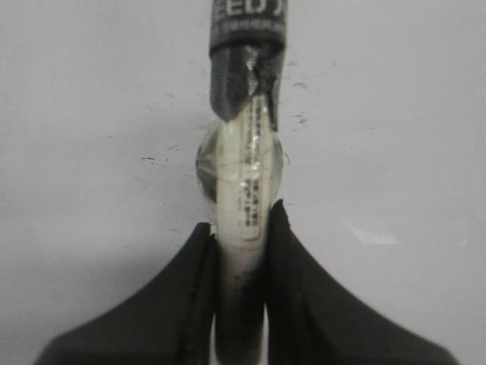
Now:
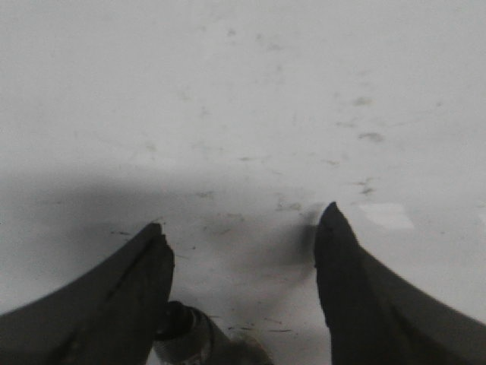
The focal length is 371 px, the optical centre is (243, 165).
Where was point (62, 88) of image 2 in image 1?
[122, 58]
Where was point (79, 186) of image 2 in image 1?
[125, 123]
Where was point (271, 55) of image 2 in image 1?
hidden
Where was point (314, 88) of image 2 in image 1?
hidden
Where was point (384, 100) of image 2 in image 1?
[306, 62]
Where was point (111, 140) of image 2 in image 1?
[148, 91]
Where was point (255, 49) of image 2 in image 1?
hidden
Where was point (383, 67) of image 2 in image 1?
[303, 42]
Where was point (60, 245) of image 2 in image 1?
[108, 168]
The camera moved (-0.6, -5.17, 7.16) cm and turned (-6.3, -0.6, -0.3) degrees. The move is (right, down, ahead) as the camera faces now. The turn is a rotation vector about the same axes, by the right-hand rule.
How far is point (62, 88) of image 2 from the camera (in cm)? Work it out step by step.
Match in image 1: (122, 58)
Lens distortion: small
With the camera's turn undone = (122, 58) rotated by (6.3, 0.6, 0.3) degrees = (122, 12)
Parallax in y = 12 - 88 = -76 px
Pixels from centre = 12 - 165 = -153 px
Depth = (focal length × move down - pixels from centre × move ahead) / parallax = (371 × (-5.17) - (-153) × 7.16) / (-76) = (-1918.07 - (-1095.48)) / (-76) = -822.59 / (-76) = 10.8 cm
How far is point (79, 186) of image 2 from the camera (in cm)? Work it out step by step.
Match in image 1: (125, 123)
Lens distortion: small
With the camera's turn undone = (125, 123) rotated by (6.3, 0.6, 0.3) degrees = (127, 81)
Parallax in y = 81 - 186 = -105 px
Pixels from centre = 81 - 165 = -84 px
Depth = (focal length × move down - pixels from centre × move ahead) / parallax = (371 × (-5.17) - (-84) × 7.16) / (-105) = (-1918.07 - (-601.44)) / (-105) = -1316.63 / (-105) = 12.5 cm
